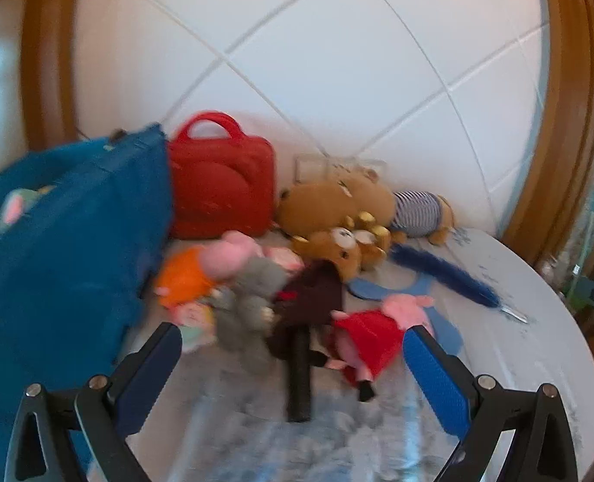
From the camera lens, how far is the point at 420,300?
1.403 ft

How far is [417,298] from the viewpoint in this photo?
1.406 feet

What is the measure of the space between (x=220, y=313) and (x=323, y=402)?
202 mm

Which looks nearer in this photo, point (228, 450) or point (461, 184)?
point (228, 450)

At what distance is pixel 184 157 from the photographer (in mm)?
497

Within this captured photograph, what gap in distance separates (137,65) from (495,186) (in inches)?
47.05

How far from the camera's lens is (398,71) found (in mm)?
555

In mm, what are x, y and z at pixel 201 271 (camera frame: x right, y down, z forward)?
(-153, 49, 409)

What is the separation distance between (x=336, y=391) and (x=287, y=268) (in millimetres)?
245

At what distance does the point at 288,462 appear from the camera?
25.4 centimetres

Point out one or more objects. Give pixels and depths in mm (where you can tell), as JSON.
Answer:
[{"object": "dark maroon plush", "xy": [312, 302], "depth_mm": 395}, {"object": "small brown bear", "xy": [343, 246], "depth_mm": 500}, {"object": "red handbag", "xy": [221, 186], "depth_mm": 529}, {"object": "striped shirt", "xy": [418, 214], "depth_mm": 648}, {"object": "teal fabric bag", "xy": [48, 259]}, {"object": "grey plush", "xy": [247, 302], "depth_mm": 382}]

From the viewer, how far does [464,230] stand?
2.585ft

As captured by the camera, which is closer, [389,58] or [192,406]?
[192,406]

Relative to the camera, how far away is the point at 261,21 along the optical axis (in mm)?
462

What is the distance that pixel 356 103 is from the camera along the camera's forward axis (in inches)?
23.85

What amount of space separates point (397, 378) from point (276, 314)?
0.225 metres

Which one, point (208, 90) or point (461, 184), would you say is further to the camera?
point (461, 184)

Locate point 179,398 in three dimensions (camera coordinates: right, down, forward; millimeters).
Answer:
(-169, 228, 308)
